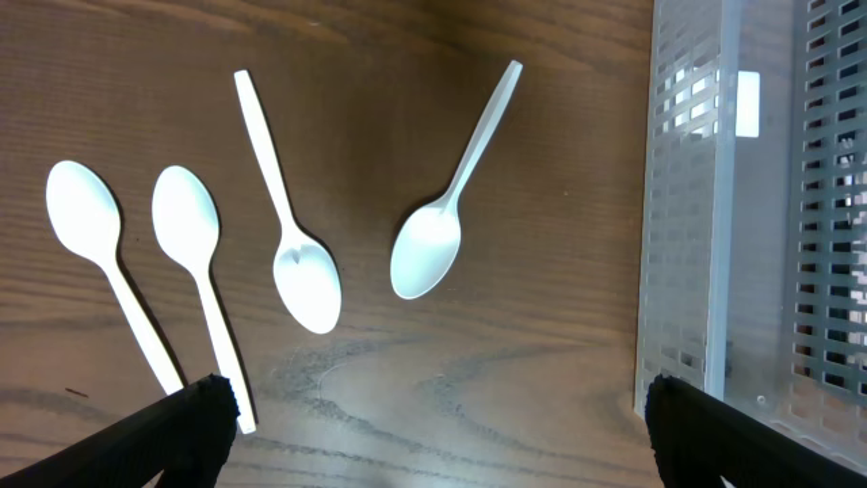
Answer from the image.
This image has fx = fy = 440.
fingertips to the white plastic spoon located at column 305, row 270 along approach axis - 7 inches.
side offset the white plastic spoon located at column 305, row 270 - 3 inches left.
